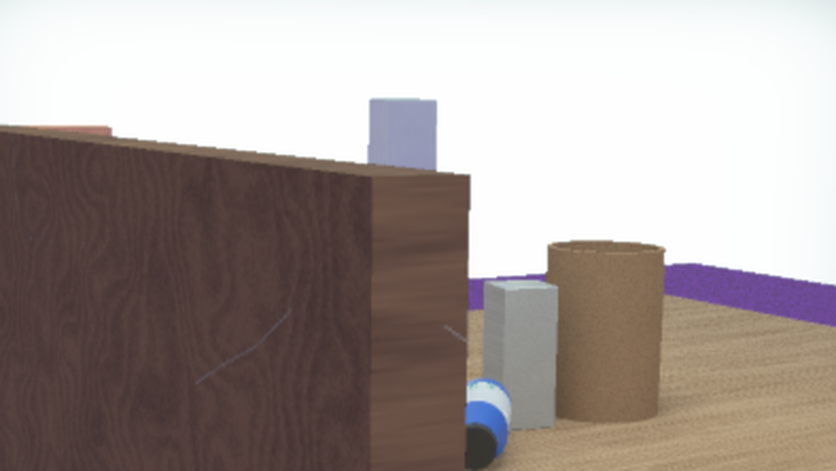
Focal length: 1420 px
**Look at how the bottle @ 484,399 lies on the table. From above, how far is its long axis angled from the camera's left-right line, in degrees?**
85

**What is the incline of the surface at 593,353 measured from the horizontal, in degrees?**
90

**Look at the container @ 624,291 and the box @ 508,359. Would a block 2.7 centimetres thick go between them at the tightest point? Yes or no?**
No.

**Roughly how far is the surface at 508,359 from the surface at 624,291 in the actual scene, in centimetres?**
10.8

